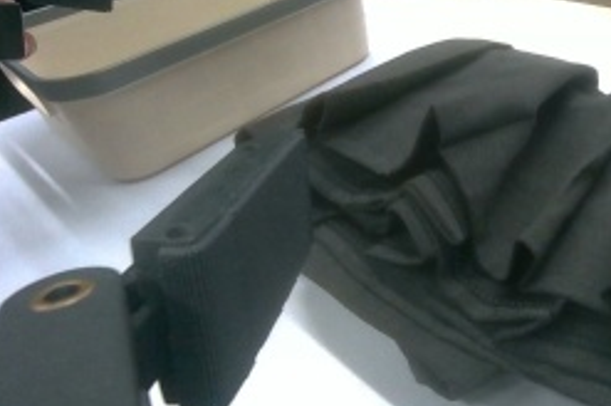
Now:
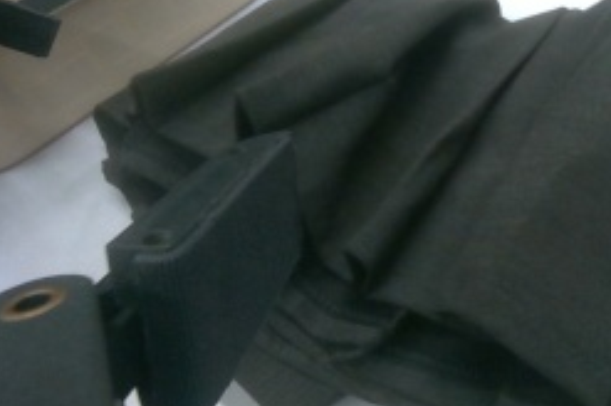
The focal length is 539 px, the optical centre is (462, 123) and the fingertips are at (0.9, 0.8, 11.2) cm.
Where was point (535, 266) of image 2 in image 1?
out of view
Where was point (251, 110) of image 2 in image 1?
[441, 123]
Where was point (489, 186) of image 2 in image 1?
out of view
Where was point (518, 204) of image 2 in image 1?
out of view
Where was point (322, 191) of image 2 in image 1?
[485, 197]
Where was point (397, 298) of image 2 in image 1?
[555, 289]
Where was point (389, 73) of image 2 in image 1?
[535, 113]
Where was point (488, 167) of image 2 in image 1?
out of view
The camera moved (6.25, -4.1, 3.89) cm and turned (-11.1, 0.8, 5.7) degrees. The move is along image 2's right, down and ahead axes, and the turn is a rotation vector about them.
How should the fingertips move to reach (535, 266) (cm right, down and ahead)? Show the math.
Match in image 1: out of view, so can't triangulate
Depth by eye ≈ 15.2 cm
Right of the camera = (x - centre x) · depth / focal length = (535 - 462) · 15.2 / 539 = 2.1 cm
Down from the camera = (y - centre y) · depth / focal length = (266 - 123) · 15.2 / 539 = 4.0 cm
Offset = (right, down, depth) - fingertips = (2.1, 4.0, 15.2) - (0.9, 0.8, 11.2) = (1.2, 3.2, 4.0) cm
Would the fingertips close on that exact spot? no
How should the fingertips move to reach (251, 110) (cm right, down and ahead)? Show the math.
Match in image 1: (441, 123)
Lens distortion: small
With the camera's turn undone = (441, 123) rotated by (11.1, -0.8, -5.7) degrees = (428, 20)
Disparity in x = 428 - 251 = 177 px
Pixels from centre = 428 - 462 = -34 px
Depth = (focal length · move right - pixels from centre · move ahead) / disparity = (539 · 6.25 - (-34) · 3.89) / 177 = (3368.75 - (-132.26)) / 177 = 3501.01 / 177 = 19.8 cm
Right of the camera = (x - centre x) · depth / focal length = (251 - 462) · 19.8 / 539 = -7.8 cm
Down from the camera = (y - centre y) · depth / focal length = (110 - 123) · 19.8 / 539 = -0.5 cm
Offset = (right, down, depth) - fingertips = (-7.8, -0.5, 19.8) - (0.9, 0.8, 11.2) = (-8.7, -1.3, 8.6) cm
Would the fingertips close on that exact spot? no
